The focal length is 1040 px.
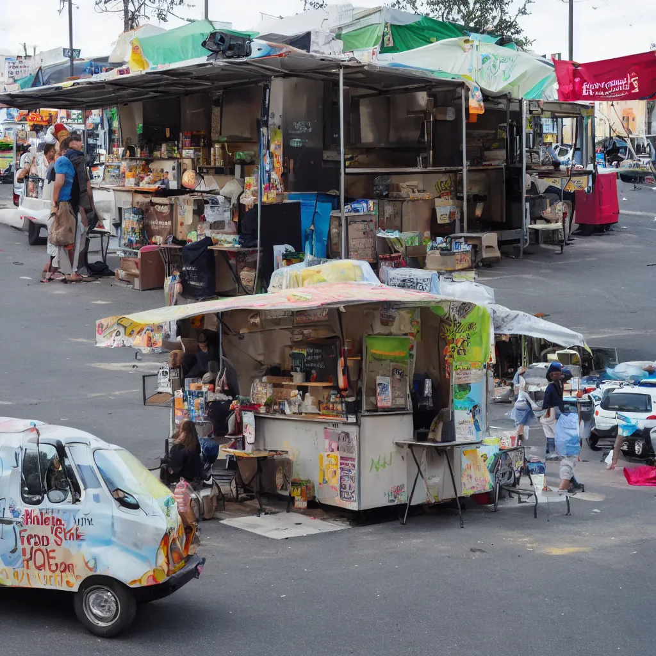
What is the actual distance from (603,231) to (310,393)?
19901 millimetres

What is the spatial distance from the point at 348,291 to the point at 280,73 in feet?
27.0

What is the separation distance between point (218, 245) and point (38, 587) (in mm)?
12115

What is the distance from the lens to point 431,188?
22.5 metres

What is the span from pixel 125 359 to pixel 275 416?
6.72 meters

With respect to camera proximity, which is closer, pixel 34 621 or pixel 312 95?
pixel 34 621

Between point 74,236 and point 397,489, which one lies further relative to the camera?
point 74,236

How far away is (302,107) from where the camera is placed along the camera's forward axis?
18.9 meters

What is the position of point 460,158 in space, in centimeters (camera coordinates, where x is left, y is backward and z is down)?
(-297, -2316, -378)

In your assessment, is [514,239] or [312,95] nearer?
[312,95]

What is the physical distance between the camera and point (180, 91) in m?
21.4

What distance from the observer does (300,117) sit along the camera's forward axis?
61.8ft

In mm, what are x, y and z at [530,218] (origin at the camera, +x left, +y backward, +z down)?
(-5022, -25766, -2714)

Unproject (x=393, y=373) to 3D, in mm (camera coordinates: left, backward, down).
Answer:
(-686, -10836, 472)

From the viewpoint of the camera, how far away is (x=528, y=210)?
25.0 meters

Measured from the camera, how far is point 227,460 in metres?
12.1

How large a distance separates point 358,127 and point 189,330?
10.3 meters

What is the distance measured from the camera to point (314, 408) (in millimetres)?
10938

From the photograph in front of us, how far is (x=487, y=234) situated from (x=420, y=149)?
7.87 ft

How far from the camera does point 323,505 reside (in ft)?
37.0

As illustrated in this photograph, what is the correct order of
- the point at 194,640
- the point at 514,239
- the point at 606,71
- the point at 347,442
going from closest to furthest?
the point at 194,640 < the point at 347,442 < the point at 606,71 < the point at 514,239

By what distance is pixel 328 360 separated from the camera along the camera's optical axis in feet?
35.9

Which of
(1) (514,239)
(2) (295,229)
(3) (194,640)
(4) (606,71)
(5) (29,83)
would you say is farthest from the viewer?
(5) (29,83)
